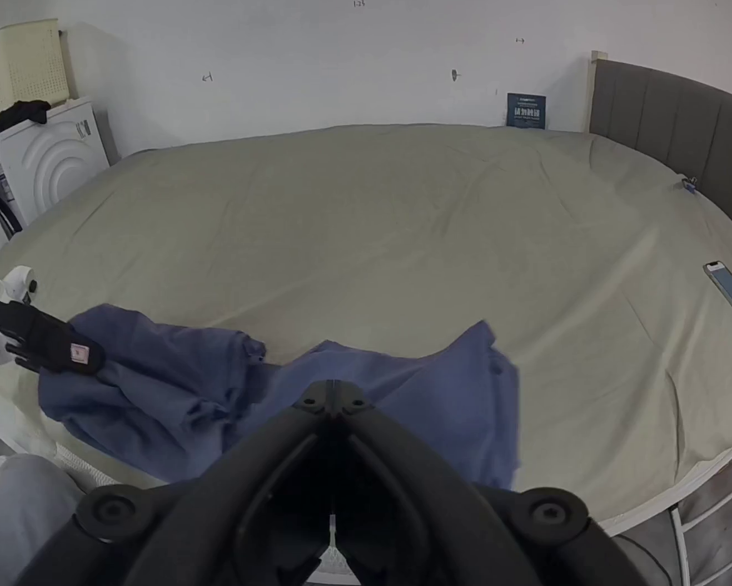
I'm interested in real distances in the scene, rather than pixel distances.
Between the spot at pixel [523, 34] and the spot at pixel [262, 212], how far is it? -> 116.3 cm
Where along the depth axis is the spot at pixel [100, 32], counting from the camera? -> 71.8 cm
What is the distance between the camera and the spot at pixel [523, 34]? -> 81.2 cm
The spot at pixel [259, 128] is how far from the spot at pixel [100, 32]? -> 98.1 cm
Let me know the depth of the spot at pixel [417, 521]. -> 5.2 cm
